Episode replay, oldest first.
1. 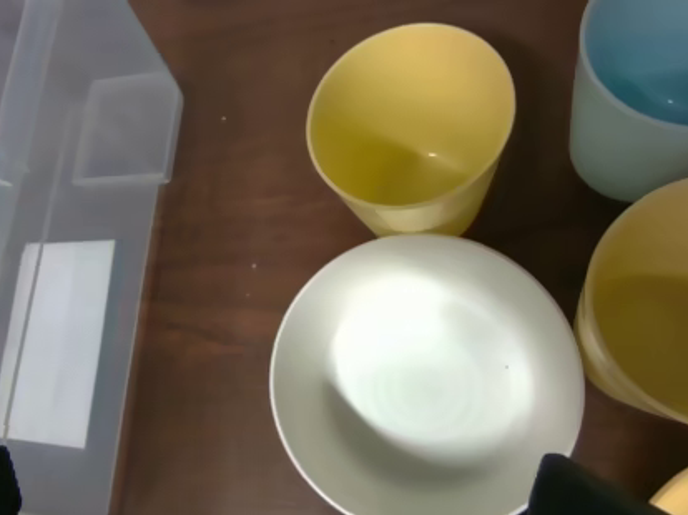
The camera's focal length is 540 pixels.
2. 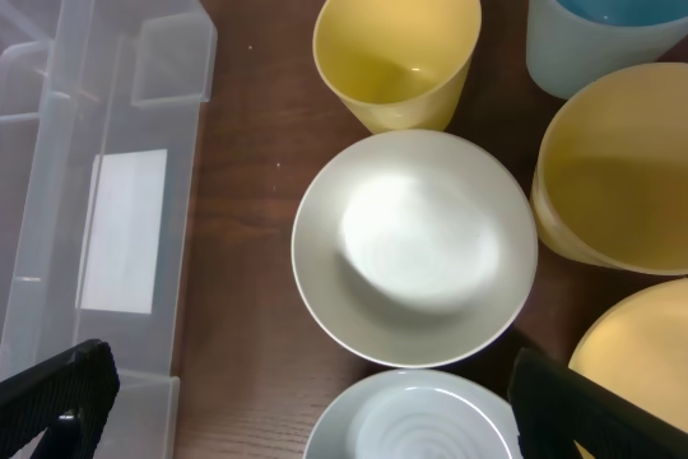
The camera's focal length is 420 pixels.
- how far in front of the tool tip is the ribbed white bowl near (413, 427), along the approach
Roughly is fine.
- About 9 cm
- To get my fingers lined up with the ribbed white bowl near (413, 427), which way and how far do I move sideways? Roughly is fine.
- Right: 6 cm
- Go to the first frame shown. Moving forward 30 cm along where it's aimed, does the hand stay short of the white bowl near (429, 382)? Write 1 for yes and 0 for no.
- 0
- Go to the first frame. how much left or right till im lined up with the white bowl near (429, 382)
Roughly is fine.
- Right: 8 cm
